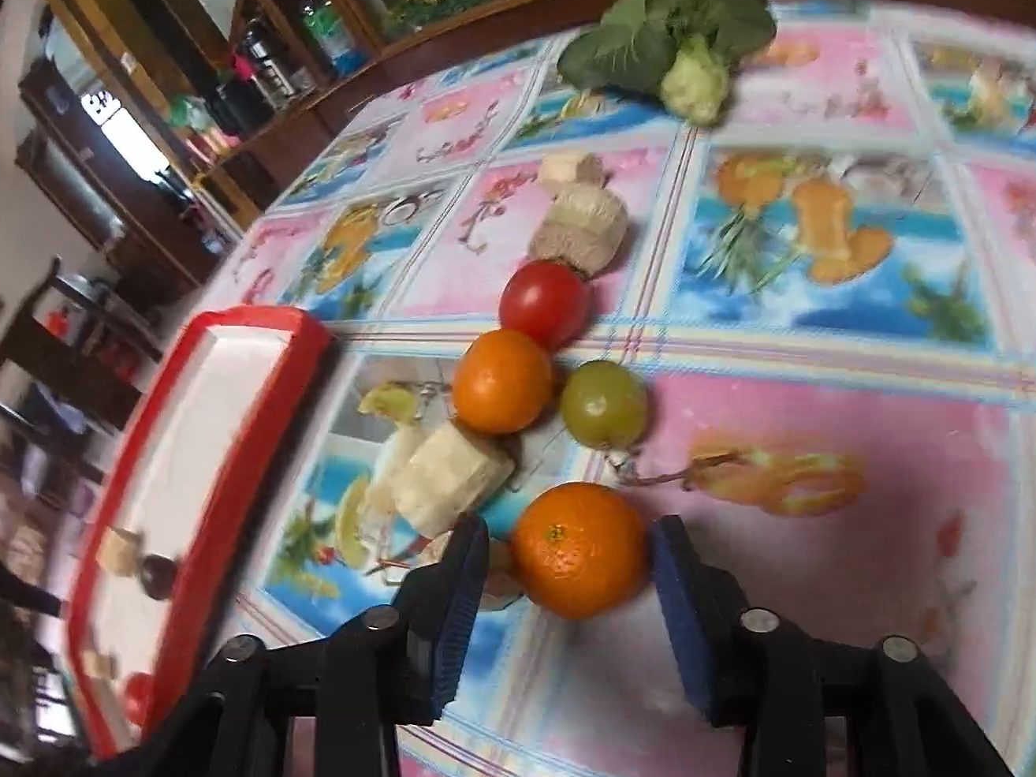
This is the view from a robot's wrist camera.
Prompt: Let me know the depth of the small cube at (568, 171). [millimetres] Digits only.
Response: 211

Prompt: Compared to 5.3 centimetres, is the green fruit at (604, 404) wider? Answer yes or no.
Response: no

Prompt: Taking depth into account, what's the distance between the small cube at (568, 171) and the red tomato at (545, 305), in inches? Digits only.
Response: 4

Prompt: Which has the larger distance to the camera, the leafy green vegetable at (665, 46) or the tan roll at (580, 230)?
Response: leafy green vegetable

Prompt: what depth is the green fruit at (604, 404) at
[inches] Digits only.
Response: 5

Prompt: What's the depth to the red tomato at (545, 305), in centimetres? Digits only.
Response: 16

